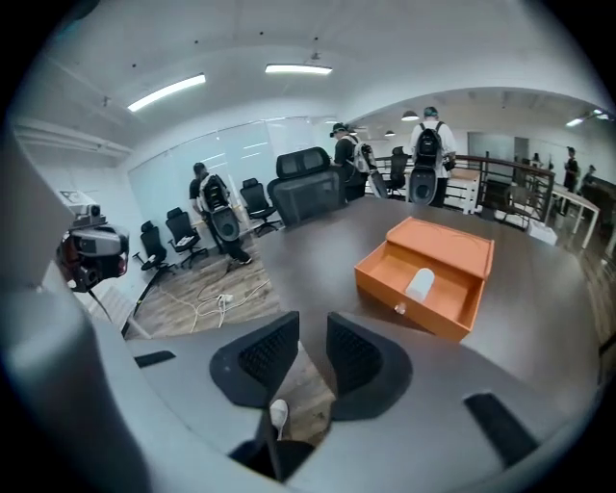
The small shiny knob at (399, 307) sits 0.23 m from the camera.
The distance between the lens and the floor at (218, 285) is 1.75 m.
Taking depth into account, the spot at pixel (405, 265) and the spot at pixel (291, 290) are 0.31 m apart.
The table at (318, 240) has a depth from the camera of 0.58 m.
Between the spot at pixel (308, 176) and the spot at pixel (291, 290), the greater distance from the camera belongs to the spot at pixel (308, 176).
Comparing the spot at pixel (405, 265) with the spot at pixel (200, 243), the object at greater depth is the spot at pixel (200, 243).
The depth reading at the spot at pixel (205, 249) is 2.80 m.
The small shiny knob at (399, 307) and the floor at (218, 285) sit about 2.14 m from each other.
